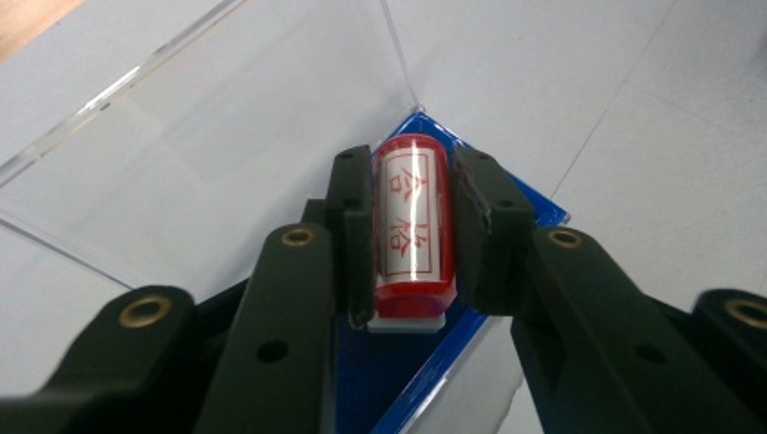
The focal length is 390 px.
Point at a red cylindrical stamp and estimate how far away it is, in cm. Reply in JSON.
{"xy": [413, 223], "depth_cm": 10.3}
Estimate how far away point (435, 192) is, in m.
0.106
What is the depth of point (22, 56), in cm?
23.1
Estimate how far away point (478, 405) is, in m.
0.154
